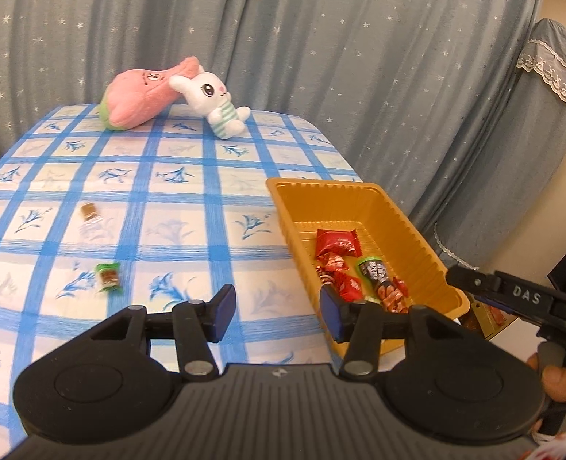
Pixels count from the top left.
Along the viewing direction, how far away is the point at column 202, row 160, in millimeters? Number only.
480
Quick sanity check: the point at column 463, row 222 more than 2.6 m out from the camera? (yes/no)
no
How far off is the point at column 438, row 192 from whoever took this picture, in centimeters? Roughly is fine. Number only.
125
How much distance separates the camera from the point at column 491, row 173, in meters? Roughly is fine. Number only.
0.91
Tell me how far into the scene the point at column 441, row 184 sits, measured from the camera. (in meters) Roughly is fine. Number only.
1.21
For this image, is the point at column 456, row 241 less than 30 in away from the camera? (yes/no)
no
